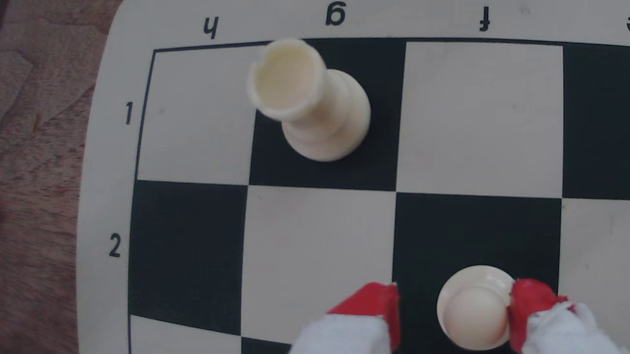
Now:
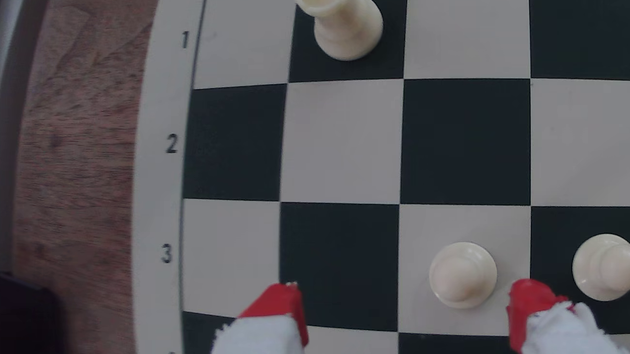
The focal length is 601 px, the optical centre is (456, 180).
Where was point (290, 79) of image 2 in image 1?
[252, 180]
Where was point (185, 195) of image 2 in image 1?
[132, 310]
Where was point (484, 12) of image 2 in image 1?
[505, 103]
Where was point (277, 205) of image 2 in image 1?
[238, 339]
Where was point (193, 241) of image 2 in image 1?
out of view
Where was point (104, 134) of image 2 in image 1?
[44, 218]
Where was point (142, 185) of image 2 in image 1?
[86, 288]
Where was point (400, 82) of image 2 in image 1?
[392, 195]
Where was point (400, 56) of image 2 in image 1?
[393, 158]
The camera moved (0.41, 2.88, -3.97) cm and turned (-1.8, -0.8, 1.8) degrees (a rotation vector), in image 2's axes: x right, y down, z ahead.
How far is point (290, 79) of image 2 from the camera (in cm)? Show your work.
In image 1: (252, 180)
Lens distortion: too large to triangulate
Depth by eye ≈ 17.9 cm
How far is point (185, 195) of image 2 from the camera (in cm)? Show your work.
In image 1: (132, 310)
Lens distortion: too large to triangulate
Depth by eye ≈ 17.8 cm
